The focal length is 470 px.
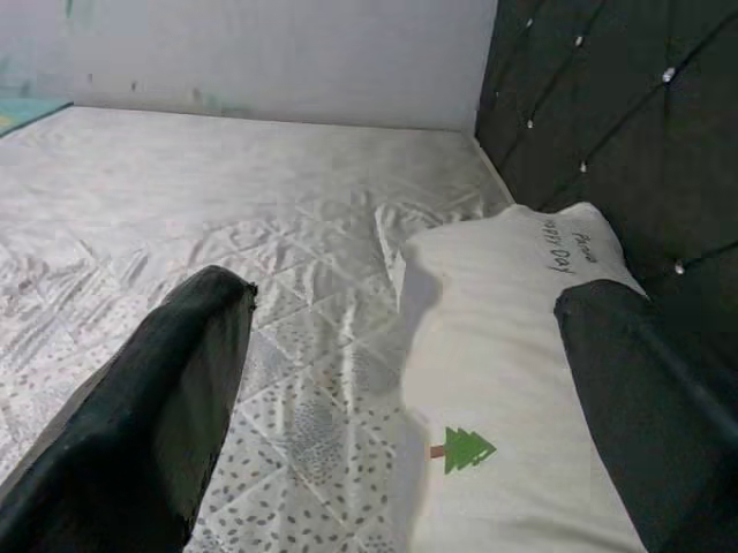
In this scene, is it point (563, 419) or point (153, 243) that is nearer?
point (563, 419)

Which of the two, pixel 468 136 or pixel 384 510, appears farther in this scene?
pixel 468 136

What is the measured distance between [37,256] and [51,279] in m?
0.080

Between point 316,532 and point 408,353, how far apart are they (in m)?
0.198

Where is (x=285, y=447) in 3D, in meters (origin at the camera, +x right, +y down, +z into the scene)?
(-0.094, 0.190, 0.508)

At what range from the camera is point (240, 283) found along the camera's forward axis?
0.094 m

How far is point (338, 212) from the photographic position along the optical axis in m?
0.944

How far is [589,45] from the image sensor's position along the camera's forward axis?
75.3cm

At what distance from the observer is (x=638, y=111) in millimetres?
625

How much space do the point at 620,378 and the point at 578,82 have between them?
2.720 ft

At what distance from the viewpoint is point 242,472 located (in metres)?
0.480

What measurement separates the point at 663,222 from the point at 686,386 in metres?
0.594

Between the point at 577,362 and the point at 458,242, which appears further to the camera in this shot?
the point at 458,242

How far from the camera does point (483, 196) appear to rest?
41.29 inches

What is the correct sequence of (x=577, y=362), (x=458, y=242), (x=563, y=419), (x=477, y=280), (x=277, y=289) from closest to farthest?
(x=577, y=362), (x=563, y=419), (x=477, y=280), (x=458, y=242), (x=277, y=289)

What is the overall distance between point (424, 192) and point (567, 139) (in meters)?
0.325

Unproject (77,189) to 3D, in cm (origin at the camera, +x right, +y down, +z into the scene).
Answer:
(-58.9, -16.4, 94.0)

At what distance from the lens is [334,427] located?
21.12 inches

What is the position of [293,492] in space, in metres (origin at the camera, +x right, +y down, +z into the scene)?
(-0.078, 0.220, 0.468)

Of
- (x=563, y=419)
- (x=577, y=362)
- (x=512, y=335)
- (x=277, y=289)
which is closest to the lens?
(x=577, y=362)

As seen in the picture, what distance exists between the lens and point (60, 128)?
1.194m

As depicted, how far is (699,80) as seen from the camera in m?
0.529

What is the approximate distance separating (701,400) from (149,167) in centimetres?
115.0
